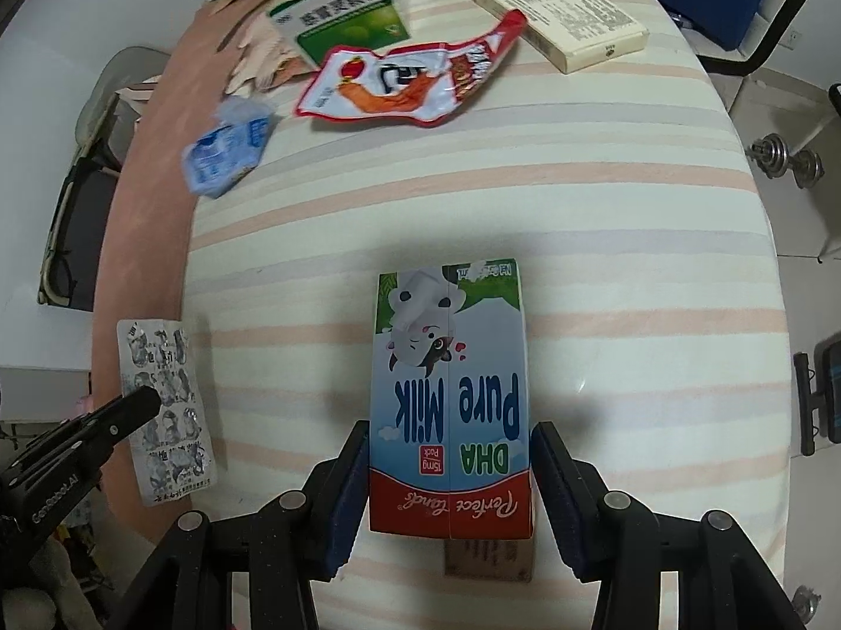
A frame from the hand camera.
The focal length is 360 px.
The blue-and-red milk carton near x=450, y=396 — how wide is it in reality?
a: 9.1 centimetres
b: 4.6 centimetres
b: 4.6 centimetres

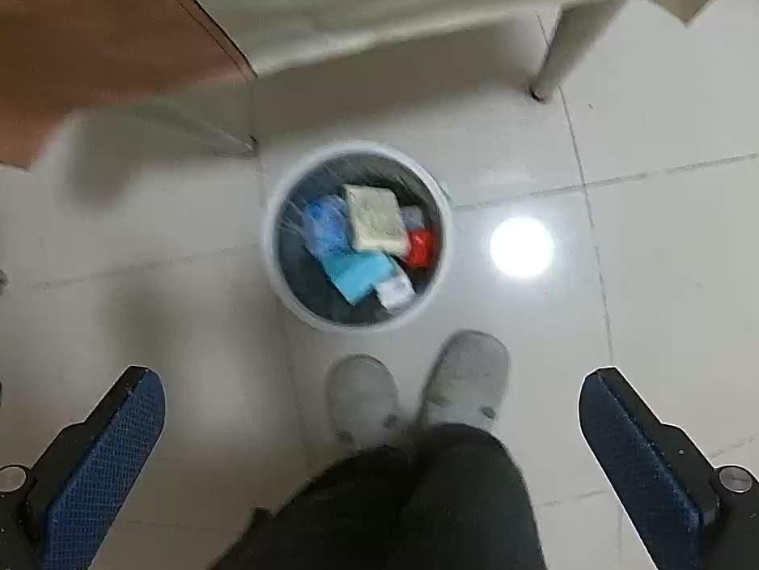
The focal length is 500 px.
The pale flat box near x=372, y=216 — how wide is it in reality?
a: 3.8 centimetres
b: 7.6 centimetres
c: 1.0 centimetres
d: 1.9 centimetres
b: 7.6 centimetres

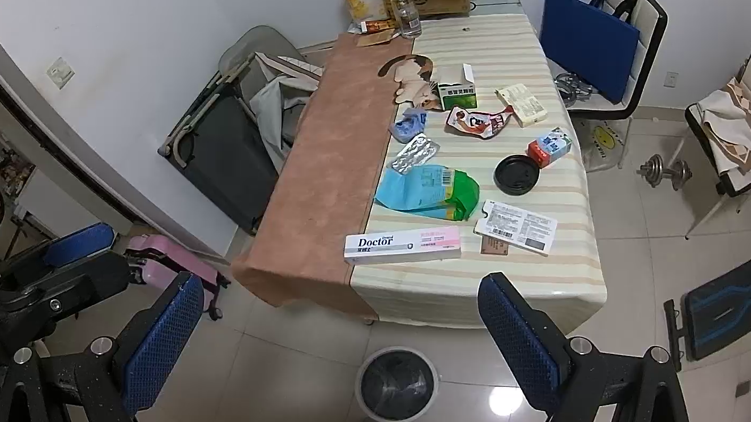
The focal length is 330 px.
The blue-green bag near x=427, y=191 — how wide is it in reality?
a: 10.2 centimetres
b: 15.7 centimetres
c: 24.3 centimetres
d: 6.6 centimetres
a: 10.2 centimetres

